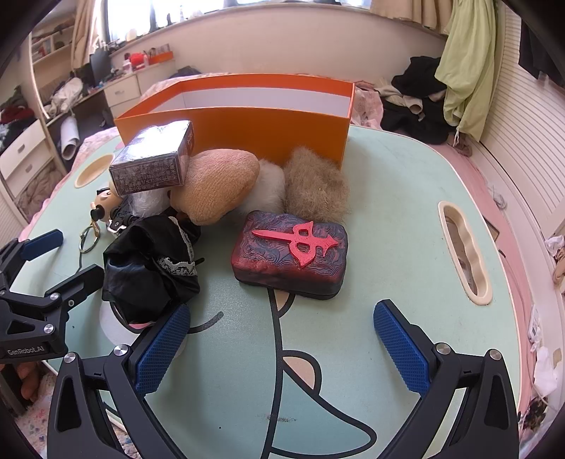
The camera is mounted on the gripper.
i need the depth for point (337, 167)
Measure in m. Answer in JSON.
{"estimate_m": 0.164}
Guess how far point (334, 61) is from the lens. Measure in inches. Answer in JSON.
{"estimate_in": 40.0}
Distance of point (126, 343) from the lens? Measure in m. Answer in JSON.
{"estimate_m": 0.102}
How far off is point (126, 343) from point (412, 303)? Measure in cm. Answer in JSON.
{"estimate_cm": 19.0}
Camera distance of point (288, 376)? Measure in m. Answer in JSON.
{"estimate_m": 0.098}
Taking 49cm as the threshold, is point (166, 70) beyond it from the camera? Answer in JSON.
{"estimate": true}
